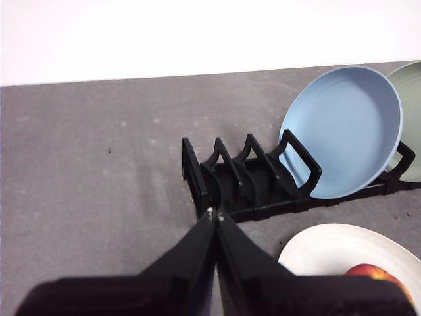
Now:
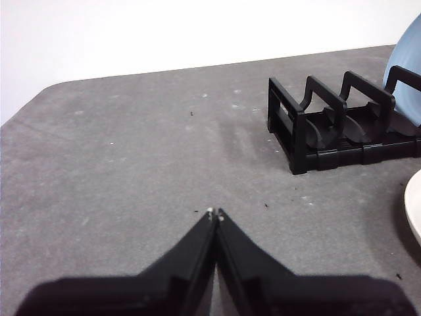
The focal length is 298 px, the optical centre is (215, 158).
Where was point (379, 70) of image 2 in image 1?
[283, 103]
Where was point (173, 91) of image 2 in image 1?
[90, 115]
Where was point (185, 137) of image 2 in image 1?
[102, 184]
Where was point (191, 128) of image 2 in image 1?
[109, 171]
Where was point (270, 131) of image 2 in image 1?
[184, 179]
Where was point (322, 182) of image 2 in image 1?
hidden
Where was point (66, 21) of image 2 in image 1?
out of view
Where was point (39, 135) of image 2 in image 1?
out of view
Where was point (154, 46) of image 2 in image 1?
[68, 55]
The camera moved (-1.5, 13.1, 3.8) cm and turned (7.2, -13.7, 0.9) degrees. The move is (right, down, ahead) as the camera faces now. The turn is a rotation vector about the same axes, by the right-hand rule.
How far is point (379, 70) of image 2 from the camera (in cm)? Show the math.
Match in image 1: (283, 103)
Lens distortion: small
Without the rotation = (283, 103) rotated by (-7.2, 13.7, -0.9) degrees = (361, 136)
Shift in y = 136 - 70 = 66 px
Pixels from centre = 136 - 158 = -22 px
Depth = (focal length * move down - pixels from centre * move ahead) / shift = (298 * 13.1 - (-22) * 3.8) / 66 = (3903.8 - (-83.6)) / 66 = 3987.4 / 66 = 60.4 cm
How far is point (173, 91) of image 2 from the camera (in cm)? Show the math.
Match in image 1: (90, 115)
Lens distortion: small
Without the rotation = (90, 115) rotated by (-7.2, 13.7, -0.9) degrees = (168, 156)
Shift in y = 156 - 91 = 65 px
Pixels from centre = 156 - 158 = -2 px
Depth = (focal length * move down - pixels from centre * move ahead) / shift = (298 * 13.1 - (-2) * 3.8) / 65 = (3903.8 - (-7.6)) / 65 = 3911.4 / 65 = 60.2 cm
